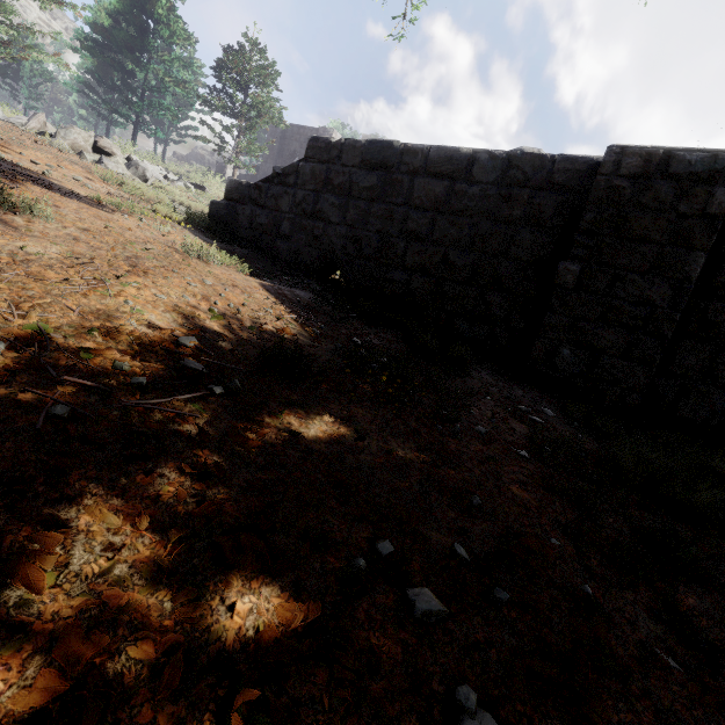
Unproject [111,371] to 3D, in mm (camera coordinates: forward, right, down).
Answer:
(1745, -1179, 43)

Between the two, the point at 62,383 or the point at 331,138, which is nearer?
the point at 62,383

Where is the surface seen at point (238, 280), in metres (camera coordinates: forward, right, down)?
(4.25, -1.43, -0.95)

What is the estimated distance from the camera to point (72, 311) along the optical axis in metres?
2.07

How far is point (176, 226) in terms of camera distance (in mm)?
5896

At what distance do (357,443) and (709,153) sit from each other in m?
4.85

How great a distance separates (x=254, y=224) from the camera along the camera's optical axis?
289 inches

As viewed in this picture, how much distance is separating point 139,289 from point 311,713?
8.79 feet

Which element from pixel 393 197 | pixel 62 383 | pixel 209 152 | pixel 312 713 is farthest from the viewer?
pixel 209 152

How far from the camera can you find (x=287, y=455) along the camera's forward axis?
1.77m

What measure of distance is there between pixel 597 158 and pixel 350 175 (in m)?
3.60

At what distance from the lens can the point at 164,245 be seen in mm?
4201

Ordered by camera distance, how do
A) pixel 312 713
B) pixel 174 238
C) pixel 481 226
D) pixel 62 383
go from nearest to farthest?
pixel 312 713 → pixel 62 383 → pixel 174 238 → pixel 481 226

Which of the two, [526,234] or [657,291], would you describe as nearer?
[657,291]

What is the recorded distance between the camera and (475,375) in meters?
4.29

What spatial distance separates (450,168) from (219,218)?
15.9 feet

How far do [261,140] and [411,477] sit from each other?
48956 mm

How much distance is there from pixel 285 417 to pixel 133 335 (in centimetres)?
93

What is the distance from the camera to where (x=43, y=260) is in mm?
2390

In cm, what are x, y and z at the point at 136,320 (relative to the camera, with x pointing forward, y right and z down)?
(215, -131, -24)

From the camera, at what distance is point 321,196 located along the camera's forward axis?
6573 mm

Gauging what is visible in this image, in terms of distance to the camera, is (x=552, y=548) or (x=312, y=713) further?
(x=552, y=548)

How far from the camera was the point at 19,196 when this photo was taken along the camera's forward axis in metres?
3.48
